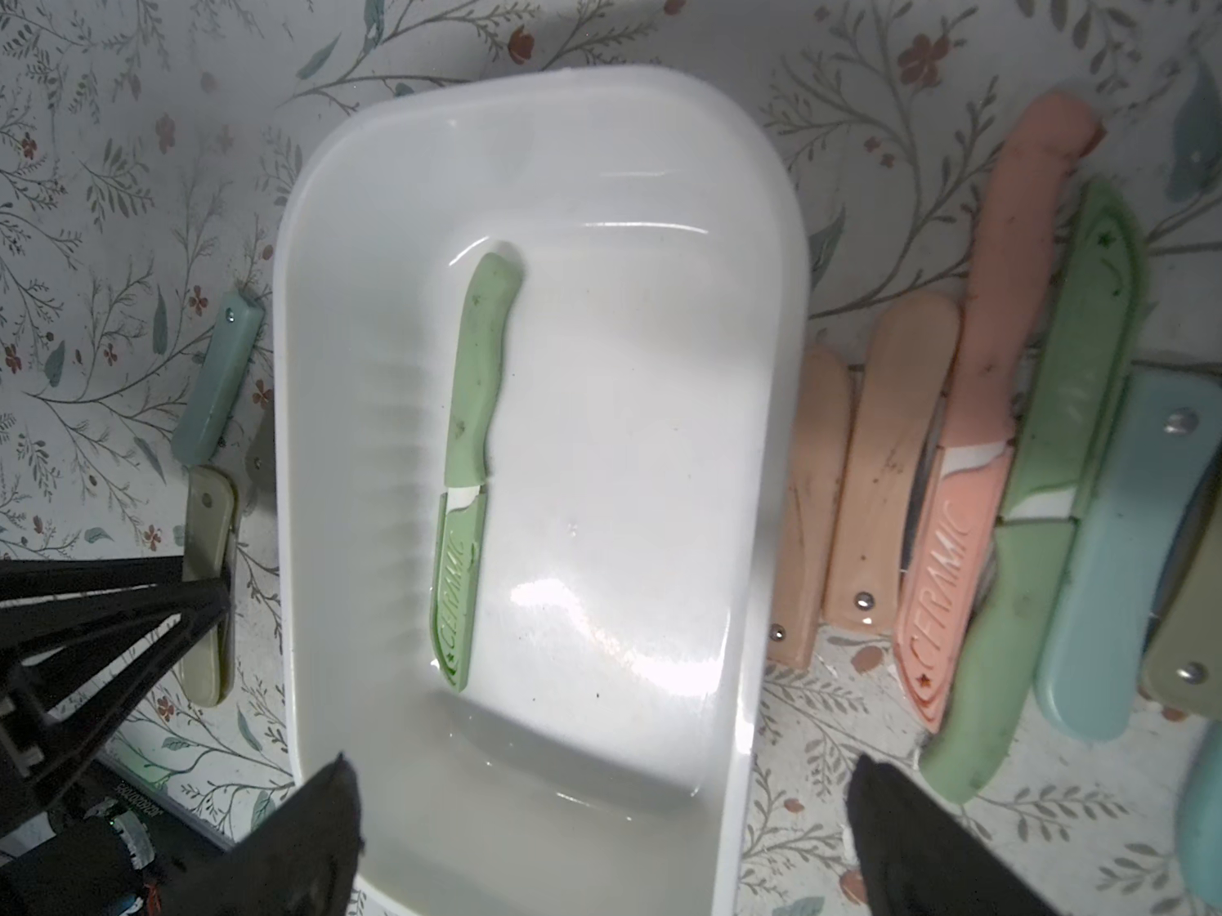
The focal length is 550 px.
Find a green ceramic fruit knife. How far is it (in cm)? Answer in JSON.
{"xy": [494, 283], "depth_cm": 21.4}
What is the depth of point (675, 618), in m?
0.21
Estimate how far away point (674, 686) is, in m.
0.21
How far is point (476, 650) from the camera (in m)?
0.24
